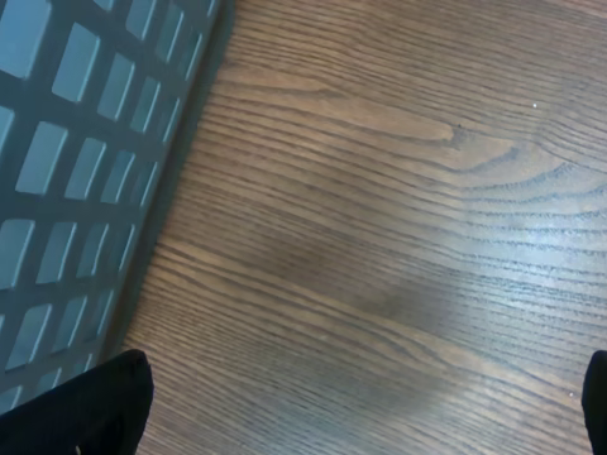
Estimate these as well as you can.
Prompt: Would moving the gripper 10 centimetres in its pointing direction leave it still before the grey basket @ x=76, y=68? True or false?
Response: false

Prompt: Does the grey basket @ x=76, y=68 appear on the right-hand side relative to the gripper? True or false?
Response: false

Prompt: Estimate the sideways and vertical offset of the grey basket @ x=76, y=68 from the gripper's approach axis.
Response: 10.2 centimetres left; 5.9 centimetres up

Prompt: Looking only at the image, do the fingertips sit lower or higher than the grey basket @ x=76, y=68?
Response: lower

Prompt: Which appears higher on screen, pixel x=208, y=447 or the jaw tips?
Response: the jaw tips

